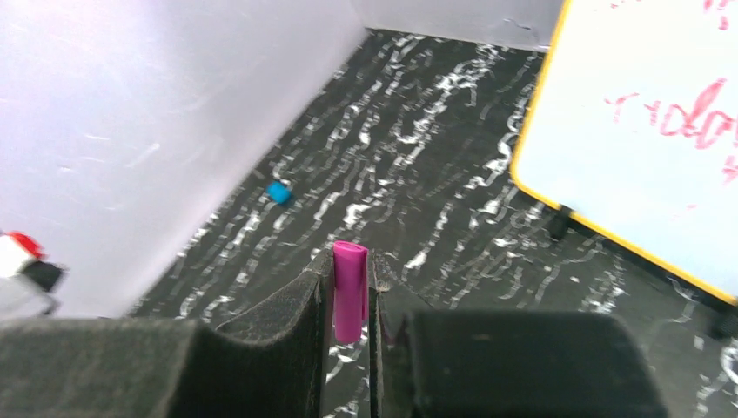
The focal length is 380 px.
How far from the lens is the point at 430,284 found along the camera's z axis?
0.435 meters

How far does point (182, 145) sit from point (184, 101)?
7.2cm

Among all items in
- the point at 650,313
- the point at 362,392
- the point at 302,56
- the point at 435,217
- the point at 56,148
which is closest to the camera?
the point at 650,313

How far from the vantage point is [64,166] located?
525 millimetres

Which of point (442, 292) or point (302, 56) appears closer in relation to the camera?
point (442, 292)

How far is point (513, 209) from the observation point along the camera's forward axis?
43.9 cm

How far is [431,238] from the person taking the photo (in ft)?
1.526

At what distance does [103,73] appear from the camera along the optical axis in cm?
51.4

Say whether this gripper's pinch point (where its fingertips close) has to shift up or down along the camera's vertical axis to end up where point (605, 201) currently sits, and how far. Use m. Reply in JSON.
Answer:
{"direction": "up", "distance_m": 0.028}

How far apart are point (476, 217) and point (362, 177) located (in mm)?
187

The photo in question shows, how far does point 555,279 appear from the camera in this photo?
38.2 centimetres

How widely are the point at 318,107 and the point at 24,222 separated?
0.474 m

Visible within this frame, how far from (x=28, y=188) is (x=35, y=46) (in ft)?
0.607

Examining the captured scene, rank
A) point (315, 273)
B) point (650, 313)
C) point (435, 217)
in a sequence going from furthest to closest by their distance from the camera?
point (435, 217) > point (650, 313) > point (315, 273)

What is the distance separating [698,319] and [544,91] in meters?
0.243

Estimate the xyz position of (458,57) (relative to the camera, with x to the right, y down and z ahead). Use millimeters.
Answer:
(143, -251, 609)

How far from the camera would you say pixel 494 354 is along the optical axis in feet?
0.106

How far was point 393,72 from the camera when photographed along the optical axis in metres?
0.658

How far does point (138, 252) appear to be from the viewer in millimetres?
640

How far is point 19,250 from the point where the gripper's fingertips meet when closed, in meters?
0.177

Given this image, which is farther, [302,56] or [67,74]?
[302,56]

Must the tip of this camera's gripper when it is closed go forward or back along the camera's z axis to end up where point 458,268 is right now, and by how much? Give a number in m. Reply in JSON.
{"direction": "forward", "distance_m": 0.282}

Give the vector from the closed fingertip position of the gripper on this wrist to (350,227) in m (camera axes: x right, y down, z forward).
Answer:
(-0.019, 0.003, 0.376)

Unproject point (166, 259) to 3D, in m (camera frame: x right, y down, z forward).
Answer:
(-0.358, 0.081, 0.662)

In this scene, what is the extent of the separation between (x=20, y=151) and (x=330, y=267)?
0.580 meters

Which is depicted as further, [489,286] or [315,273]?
[489,286]

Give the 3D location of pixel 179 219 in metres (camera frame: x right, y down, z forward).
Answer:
(-0.336, 0.011, 0.664)
